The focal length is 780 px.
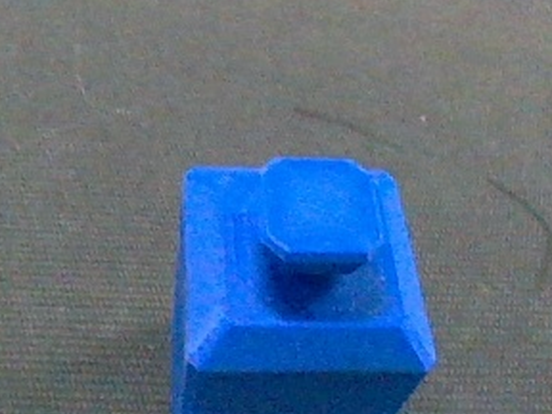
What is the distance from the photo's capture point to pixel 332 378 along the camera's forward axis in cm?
14.2

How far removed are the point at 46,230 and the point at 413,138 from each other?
0.134 metres

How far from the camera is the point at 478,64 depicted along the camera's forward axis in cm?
32.1

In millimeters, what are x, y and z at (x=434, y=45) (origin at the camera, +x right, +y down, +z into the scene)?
(65, -67, 325)

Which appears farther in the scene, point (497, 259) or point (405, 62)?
point (405, 62)

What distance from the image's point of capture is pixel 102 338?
0.219 m

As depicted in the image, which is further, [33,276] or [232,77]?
[232,77]

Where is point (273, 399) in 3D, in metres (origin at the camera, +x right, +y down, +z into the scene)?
(-0.001, 0.036, 0.149)

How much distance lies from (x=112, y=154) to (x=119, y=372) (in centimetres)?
8.1

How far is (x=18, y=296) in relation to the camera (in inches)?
8.77

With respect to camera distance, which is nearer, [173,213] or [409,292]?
[409,292]

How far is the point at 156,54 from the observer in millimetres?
298

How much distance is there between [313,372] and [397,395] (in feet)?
0.070

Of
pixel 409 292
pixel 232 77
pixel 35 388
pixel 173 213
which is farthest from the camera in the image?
pixel 232 77

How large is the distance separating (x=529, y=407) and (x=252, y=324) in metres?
0.121

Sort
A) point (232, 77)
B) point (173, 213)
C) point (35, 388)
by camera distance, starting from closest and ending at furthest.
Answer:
1. point (35, 388)
2. point (173, 213)
3. point (232, 77)

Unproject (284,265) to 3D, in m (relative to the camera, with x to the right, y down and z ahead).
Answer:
(0.001, 0.010, 0.138)

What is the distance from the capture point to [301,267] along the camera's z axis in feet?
0.443

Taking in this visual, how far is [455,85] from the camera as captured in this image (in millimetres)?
309

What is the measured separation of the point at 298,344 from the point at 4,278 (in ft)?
0.398

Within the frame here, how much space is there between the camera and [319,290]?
0.465ft

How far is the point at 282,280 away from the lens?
14.2 centimetres

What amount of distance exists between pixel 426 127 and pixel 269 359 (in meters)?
0.173
